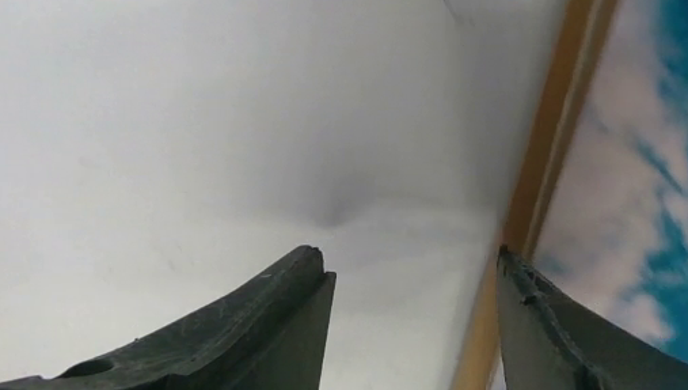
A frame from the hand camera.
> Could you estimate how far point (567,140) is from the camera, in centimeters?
The depth is 12.9 cm.
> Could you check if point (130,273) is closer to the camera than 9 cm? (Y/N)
N
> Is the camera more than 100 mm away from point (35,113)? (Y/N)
Y
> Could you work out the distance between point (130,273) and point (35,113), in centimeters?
roughly 5.2 cm
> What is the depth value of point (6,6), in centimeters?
It's 14.4 cm away.
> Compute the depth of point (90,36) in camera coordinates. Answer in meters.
Estimated at 0.144 m.
